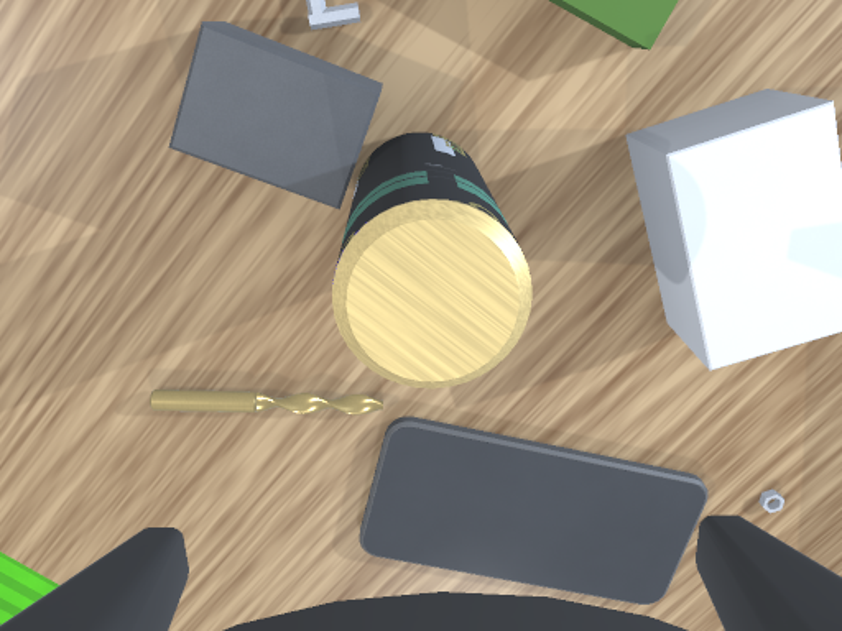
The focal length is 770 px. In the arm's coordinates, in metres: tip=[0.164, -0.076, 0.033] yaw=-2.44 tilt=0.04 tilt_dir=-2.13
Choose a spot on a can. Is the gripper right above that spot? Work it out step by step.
Can: at (428, 267)
Spot straight below the gripper: (420, 309)
Gap right in the image: about 0.002 m
Gap up in the image: about 0.012 m
Image right, in the arm's axes = (cos(yaw), sin(yaw)) = (cos(-2.44), sin(-2.44)) = (-0.764, -0.645)
Image up, in the arm's axes = (-sin(yaw), cos(yaw)) = (0.645, -0.764)
Move = gap right * image right + gap up * image up = 0.002 * (-0.764, -0.645) + 0.012 * (0.645, -0.764) = (0.006, -0.010) m
Target = tip + move = (0.164, -0.076) + (0.006, -0.010) = (0.170, -0.086) m
Distance to move = sqrt(0.006^2 + (-0.010)^2) = 0.012 m
Lined up (within 0.02 m)? 0.012 < 0.02, so yes
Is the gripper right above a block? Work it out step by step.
Block: at (273, 112)
Spot straight below the gripper: (420, 309)
Gap right in the image: about -0.048 m
Gap up in the image: about 0.041 m
Image right, in the arm's axes = (cos(yaw), sin(yaw)) = (cos(-2.44), sin(-2.44)) = (-0.764, -0.645)
Image up, in the arm's axes = (-sin(yaw), cos(yaw)) = (0.645, -0.764)
Move = gap right * image right + gap up * image up = -0.048 * (-0.764, -0.645) + 0.041 * (0.645, -0.764) = (0.063, 0.000) m
Target = tip + move = (0.164, -0.076) + (0.063, 0.000) = (0.227, -0.076) m
Distance to move = sqrt(0.063^2 + 0.000^2) = 0.063 m
Lined up (within 0.02 m)? 0.063 >= 0.02, so no
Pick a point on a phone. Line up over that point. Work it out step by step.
Phone: at (528, 511)
Spot straight below the gripper: (420, 309)
Gap right in the image: about 0.052 m
Gap up in the image: about -0.154 m
Image right, in the arm's axes = (cos(yaw), sin(yaw)) = (cos(-2.44), sin(-2.44)) = (-0.764, -0.645)
Image up, in the arm's axes = (-sin(yaw), cos(yaw)) = (0.645, -0.764)
Move = gap right * image right + gap up * image up = 0.052 * (-0.764, -0.645) + (-0.154) * (0.645, -0.764) = (-0.139, 0.084) m
Target = tip + move = (0.164, -0.076) + (-0.139, 0.084) = (0.025, 0.008) m
Distance to move = sqrt((-0.139)^2 + 0.084^2) = 0.162 m
Already lined up (within 0.02 m)? 0.162 >= 0.02, so no
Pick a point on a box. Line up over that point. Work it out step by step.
Box: at (745, 222)
Spot straight below the gripper: (420, 309)
Gap right in the image: about 0.120 m
Gap up in the image: about -0.002 m
Image right, in the arm's axes = (cos(yaw), sin(yaw)) = (cos(-2.44), sin(-2.44)) = (-0.764, -0.645)
Image up, in the arm's axes = (-sin(yaw), cos(yaw)) = (0.645, -0.764)
Move = gap right * image right + gap up * image up = 0.120 * (-0.764, -0.645) + (-0.002) * (0.645, -0.764) = (-0.093, -0.076) m
Target = tip + move = (0.164, -0.076) + (-0.093, -0.076) = (0.071, -0.152) m
Distance to move = sqrt((-0.093)^2 + (-0.076)^2) = 0.120 m
Already lined up (within 0.02 m)? 0.120 >= 0.02, so no
